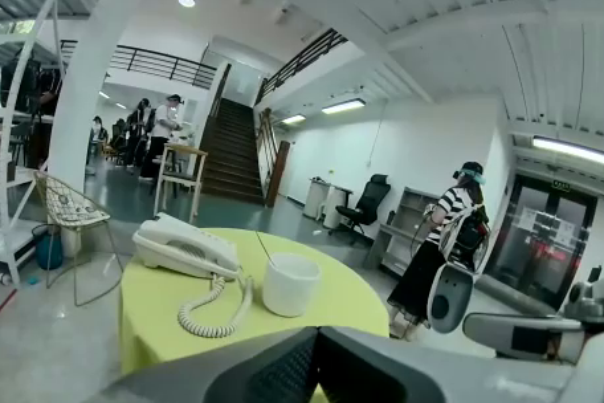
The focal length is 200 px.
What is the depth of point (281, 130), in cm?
501.3
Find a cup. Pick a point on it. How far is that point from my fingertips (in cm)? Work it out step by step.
Where the fingertips would meet: at (323, 316), depth ≈ 11.0 cm
Cup: at (290, 284), depth ≈ 30.3 cm
Ahead = object depth − fingertip depth = 30.3 − 11.0 = 19.3 cm
Right of the fingertips ≈ -3.8 cm
Down from the fingertips ≈ 4.0 cm
Straight-line distance = √(ahead² + right² + down²) = √(19.3² + (-3.8)² + 4.0²) = 20.1 cm
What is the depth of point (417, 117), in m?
2.535
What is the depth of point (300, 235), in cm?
250.2
